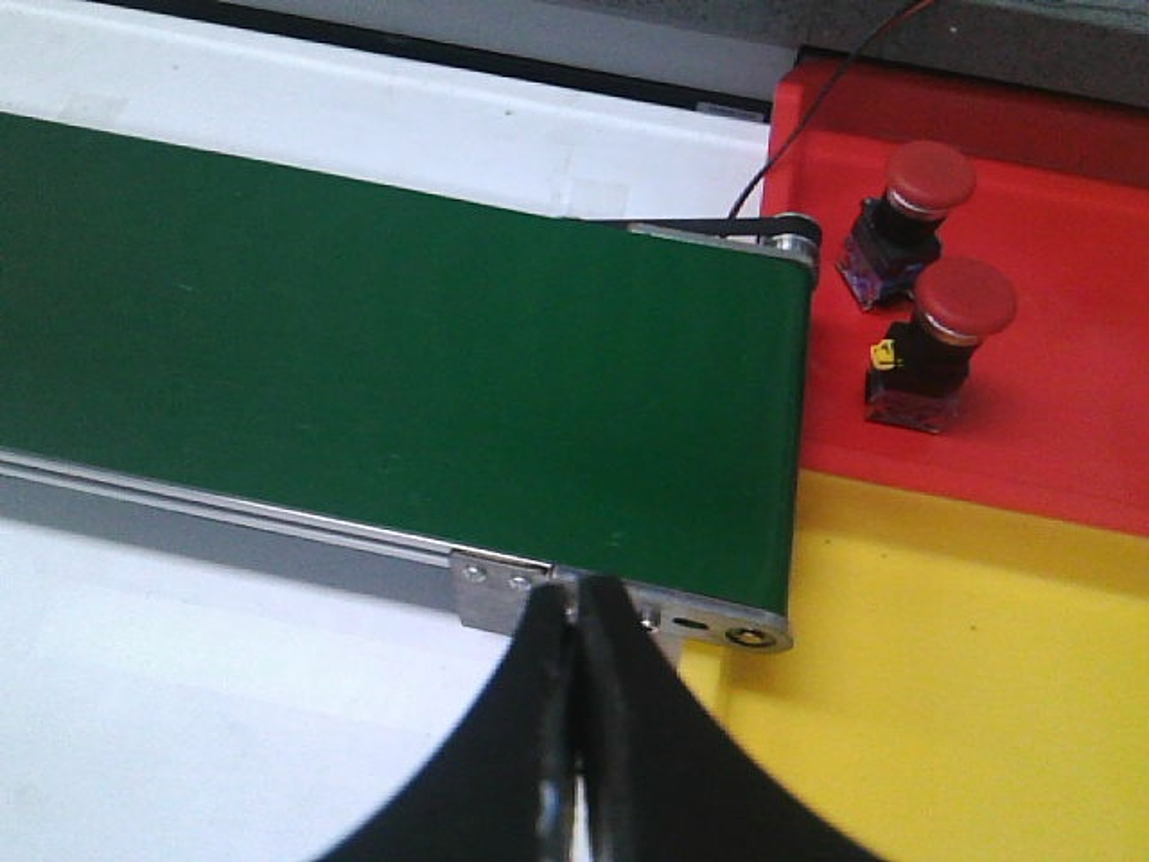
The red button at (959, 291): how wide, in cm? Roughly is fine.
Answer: ~4 cm
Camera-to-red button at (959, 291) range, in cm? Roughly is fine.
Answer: ~34 cm
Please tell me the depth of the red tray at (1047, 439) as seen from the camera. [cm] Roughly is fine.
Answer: ~40 cm
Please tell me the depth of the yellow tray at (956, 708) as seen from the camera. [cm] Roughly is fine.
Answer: ~33 cm
